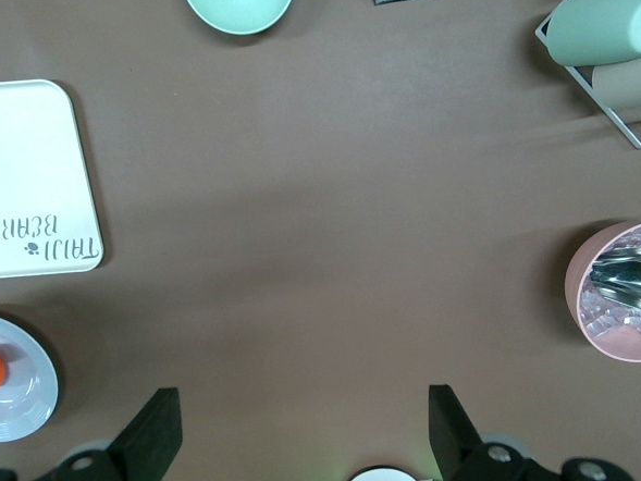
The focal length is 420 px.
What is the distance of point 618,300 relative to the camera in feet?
1.877

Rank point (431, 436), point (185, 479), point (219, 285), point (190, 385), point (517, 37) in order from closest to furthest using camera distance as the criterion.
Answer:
point (431, 436), point (517, 37), point (219, 285), point (190, 385), point (185, 479)

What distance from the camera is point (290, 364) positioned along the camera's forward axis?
0.666m

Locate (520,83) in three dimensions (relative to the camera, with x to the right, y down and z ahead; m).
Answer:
(0.268, -0.210, 0.550)

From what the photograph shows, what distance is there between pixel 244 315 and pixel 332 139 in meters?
0.293

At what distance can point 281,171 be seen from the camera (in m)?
0.589

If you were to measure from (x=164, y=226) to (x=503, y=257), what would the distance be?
19.55 inches

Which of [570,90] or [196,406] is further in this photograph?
[196,406]

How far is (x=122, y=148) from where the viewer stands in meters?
0.587

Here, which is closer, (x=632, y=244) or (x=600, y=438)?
(x=632, y=244)

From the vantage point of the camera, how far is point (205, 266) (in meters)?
0.628

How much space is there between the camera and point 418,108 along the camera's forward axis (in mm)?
562

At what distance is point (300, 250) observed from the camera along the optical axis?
61.8cm

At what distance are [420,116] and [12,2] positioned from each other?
0.544m

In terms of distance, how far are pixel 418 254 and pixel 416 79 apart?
24.2cm

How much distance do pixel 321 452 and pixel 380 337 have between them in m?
0.231

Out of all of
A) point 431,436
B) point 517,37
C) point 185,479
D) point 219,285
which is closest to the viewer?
point 431,436

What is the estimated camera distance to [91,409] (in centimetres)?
69.7

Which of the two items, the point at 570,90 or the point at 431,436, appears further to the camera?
the point at 570,90

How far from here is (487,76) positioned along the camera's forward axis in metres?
0.549

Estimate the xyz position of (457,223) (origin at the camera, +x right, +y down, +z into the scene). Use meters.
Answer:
(0.198, -0.024, 0.601)

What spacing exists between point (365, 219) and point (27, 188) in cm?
47.9

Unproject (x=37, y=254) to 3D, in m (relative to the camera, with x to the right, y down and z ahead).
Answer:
(-0.415, 0.020, 0.626)
